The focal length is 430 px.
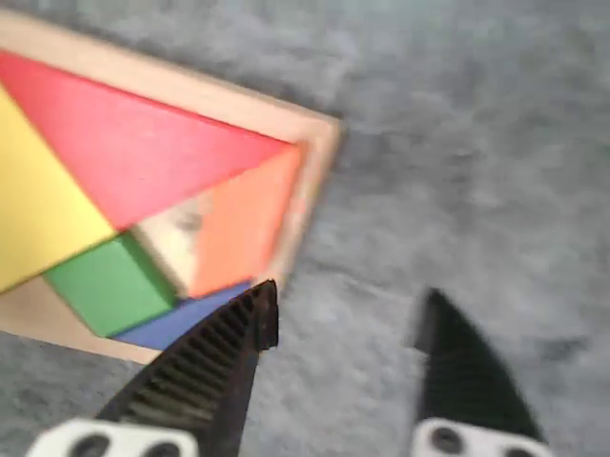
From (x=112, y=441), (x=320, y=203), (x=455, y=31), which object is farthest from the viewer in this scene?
(x=320, y=203)

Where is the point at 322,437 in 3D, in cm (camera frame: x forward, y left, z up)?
(21.3, -0.4, -10.3)

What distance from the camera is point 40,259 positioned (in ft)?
0.518

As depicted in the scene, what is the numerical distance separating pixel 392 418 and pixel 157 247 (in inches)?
5.28

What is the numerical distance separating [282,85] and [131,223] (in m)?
0.071

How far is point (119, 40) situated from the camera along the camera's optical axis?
0.131 m

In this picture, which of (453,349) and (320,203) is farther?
(320,203)

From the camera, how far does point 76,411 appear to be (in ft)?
0.678

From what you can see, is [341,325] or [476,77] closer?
[476,77]

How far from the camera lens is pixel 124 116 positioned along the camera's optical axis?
5.30 inches

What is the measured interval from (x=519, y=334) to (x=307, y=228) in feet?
0.332

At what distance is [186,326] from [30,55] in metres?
0.108

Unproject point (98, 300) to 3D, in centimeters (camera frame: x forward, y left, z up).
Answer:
(16.5, 8.3, -2.7)

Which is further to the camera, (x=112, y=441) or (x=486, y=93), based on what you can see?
(x=486, y=93)

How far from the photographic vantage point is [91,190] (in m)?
0.146

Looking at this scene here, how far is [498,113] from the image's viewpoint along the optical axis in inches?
5.44

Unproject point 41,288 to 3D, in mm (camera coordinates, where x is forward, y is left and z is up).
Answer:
(165, 105, -23)

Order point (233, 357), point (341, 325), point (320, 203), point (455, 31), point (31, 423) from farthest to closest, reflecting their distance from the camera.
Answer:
point (31, 423) → point (341, 325) → point (320, 203) → point (455, 31) → point (233, 357)

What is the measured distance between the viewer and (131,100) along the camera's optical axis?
0.132 m

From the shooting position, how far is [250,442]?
0.216 metres

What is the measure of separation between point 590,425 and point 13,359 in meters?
0.270

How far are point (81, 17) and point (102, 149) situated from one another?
39 mm

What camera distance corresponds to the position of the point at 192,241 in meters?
0.158
